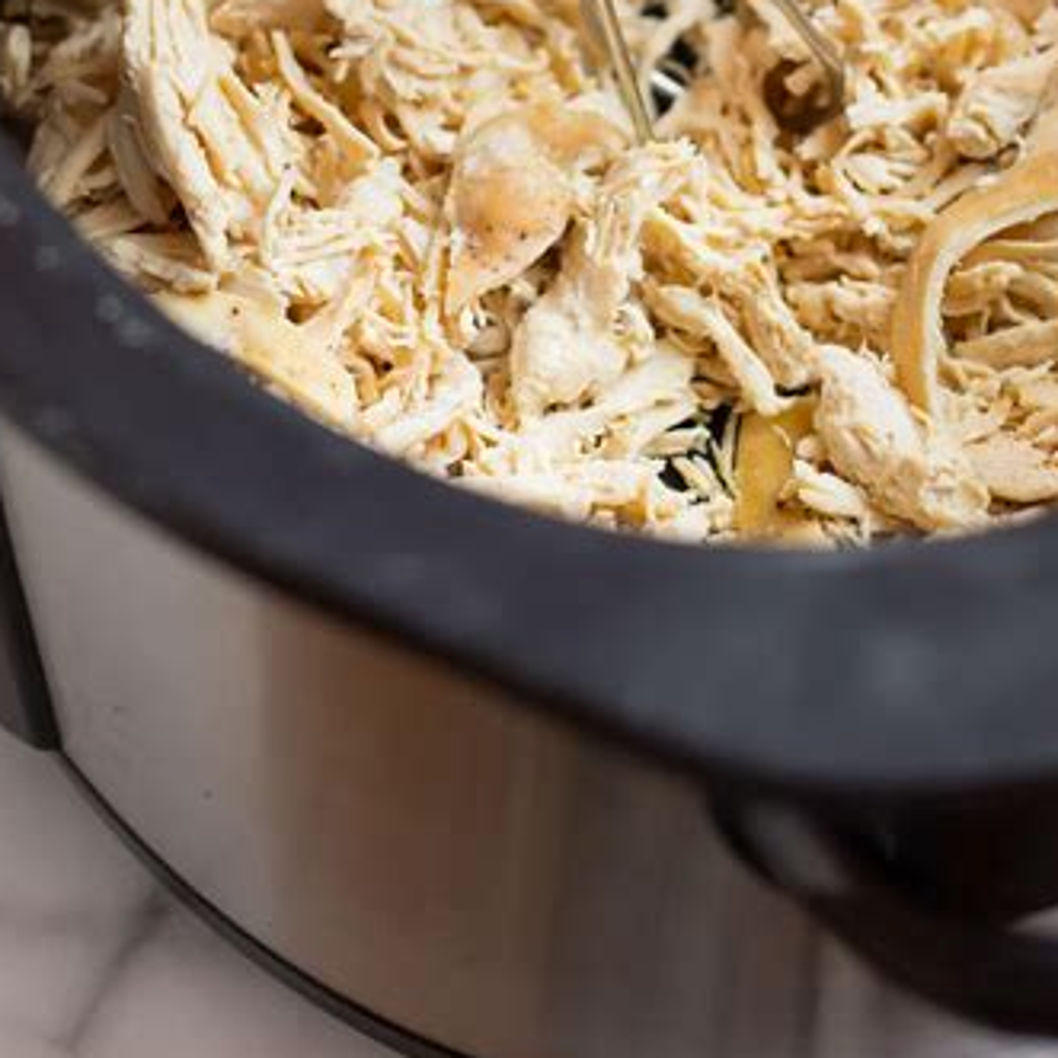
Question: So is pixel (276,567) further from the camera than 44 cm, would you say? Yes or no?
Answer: Yes.

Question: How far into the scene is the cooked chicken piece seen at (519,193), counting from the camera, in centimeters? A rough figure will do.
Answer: Around 74 cm.

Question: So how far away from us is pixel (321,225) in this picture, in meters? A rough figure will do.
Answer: Around 0.74 m.

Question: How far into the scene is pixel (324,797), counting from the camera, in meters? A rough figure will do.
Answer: Around 0.65 m.

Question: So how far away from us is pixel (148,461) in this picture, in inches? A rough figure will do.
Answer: Around 24 in.

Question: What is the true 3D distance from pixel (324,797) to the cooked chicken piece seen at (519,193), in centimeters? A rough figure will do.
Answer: Around 13 cm.

